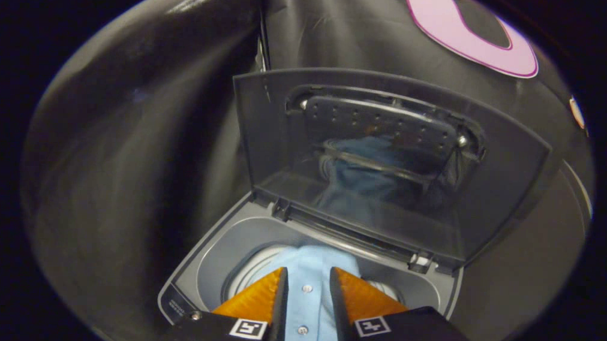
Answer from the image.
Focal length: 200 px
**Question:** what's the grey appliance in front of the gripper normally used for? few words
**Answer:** washing clothes

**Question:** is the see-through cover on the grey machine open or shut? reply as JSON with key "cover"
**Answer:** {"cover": "open"}

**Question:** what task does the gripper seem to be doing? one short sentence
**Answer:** It seems to be moving a light blue buttoned garment into or out of a small washing machine.

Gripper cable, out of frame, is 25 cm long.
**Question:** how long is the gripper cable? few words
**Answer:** 25 cm

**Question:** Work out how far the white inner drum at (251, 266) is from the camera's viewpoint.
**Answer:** 0.29 meters

